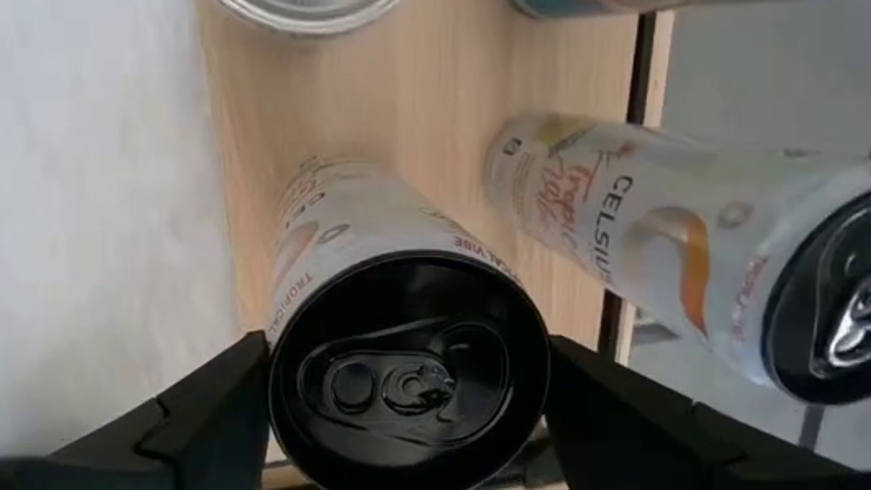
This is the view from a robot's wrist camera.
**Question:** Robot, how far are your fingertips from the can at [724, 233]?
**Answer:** About 0.08 metres.

